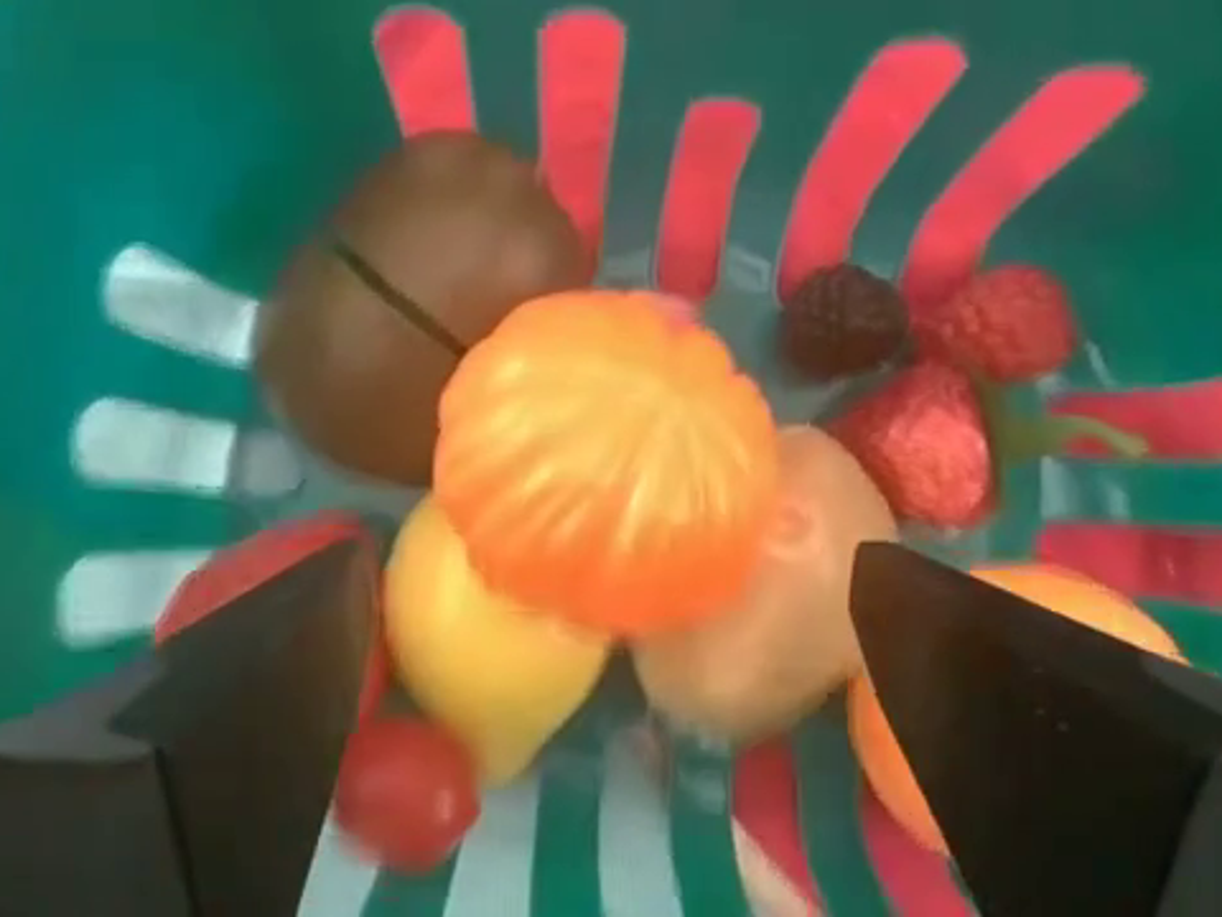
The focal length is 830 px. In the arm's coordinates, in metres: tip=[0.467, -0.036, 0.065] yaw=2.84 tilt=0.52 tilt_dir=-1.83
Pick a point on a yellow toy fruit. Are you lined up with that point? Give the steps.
Yellow toy fruit: at (502, 666)
Where the gripper would land: (600, 595)
Error right in the image ≈ -0.013 m
Error up in the image ≈ -0.010 m
Image right, in the arm's axes = (cos(yaw), sin(yaw)) = (cos(2.84), sin(2.84)) = (-0.955, 0.297)
Image up, in the arm's axes = (-sin(yaw), cos(yaw)) = (-0.297, -0.955)
Move = error right × image right + error up × image up = -0.013 × (-0.955, 0.297) + (-0.010) × (-0.297, -0.955) = (0.015, 0.006) m
Goal = tip + move = (0.467, -0.036) + (0.015, 0.006) = (0.482, -0.030) m
Distance to move = √(0.015² + 0.006²) = 0.016 m
Lined up (within 0.02 m)? 0.016 < 0.02, so yes
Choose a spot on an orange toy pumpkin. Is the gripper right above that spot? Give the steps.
Orange toy pumpkin: at (604, 467)
Where the gripper would land: (600, 595)
Error right in the image ≈ 0.000 m
Error up in the image ≈ 0.016 m
Image right, in the arm's axes = (cos(yaw), sin(yaw)) = (cos(2.84), sin(2.84)) = (-0.955, 0.297)
Image up, in the arm's axes = (-sin(yaw), cos(yaw)) = (-0.297, -0.955)
Move = error right × image right + error up × image up = 0.000 × (-0.955, 0.297) + 0.016 × (-0.297, -0.955) = (-0.005, -0.015) m
Goal = tip + move = (0.467, -0.036) + (-0.005, -0.015) = (0.462, -0.051) m
Distance to move = √((-0.005)² + (-0.015)²) = 0.016 m
Lined up (within 0.02 m)? 0.016 < 0.02, so yes
